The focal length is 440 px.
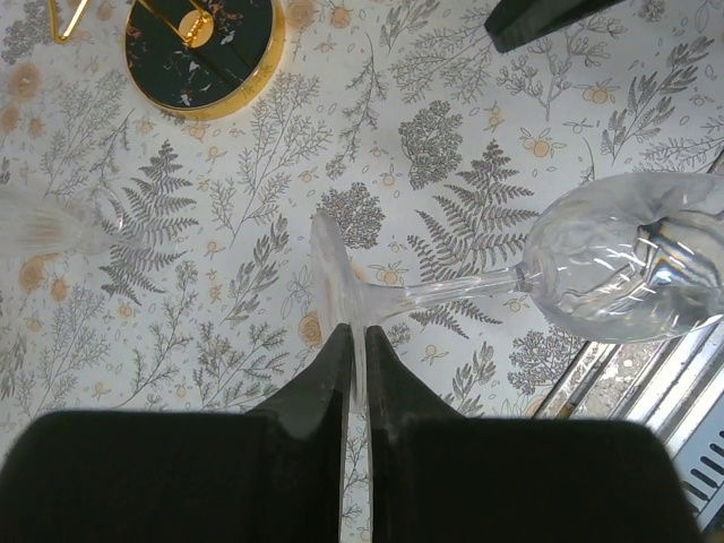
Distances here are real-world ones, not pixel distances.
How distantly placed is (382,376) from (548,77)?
0.34m

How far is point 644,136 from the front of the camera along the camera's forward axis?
0.33 metres

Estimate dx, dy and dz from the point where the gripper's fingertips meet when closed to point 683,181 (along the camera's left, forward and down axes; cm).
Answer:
(-12.2, 1.2, -5.4)

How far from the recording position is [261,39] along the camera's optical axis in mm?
380

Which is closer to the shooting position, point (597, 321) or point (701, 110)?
point (597, 321)

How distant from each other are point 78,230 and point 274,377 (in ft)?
0.82

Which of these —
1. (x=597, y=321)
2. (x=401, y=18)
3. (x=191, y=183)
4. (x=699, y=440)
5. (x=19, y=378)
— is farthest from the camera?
(x=19, y=378)

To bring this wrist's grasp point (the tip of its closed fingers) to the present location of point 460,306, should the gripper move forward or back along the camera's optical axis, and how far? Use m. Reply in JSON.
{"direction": "forward", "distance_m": 0.198}

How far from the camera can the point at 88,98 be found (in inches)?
17.33

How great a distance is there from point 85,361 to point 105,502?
46.9 centimetres

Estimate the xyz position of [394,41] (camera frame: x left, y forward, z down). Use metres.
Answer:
(-0.025, 0.374, -0.202)

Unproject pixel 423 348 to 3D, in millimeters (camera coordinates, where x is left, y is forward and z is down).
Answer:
(-47, 353, 57)

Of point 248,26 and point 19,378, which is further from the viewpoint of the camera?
point 19,378

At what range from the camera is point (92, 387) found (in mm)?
418

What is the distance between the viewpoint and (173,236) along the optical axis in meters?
0.41

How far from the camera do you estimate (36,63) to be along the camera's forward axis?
458mm

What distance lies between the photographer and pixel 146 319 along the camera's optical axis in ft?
1.34

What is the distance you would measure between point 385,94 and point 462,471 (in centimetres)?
38.0

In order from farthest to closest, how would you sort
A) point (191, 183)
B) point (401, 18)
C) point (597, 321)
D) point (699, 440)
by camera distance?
point (191, 183), point (401, 18), point (699, 440), point (597, 321)

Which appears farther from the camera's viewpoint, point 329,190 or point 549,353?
point 329,190

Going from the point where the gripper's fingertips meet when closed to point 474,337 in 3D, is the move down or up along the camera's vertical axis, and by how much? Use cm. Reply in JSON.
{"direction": "down", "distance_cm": 2.9}

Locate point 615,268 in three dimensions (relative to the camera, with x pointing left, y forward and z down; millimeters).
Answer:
(-91, 159, -3)

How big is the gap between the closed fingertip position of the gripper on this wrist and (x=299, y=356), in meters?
0.24

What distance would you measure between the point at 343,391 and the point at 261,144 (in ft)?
1.14

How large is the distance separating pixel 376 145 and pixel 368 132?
1.3 centimetres

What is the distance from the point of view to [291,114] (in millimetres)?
390

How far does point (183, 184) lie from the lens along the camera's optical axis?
0.41m
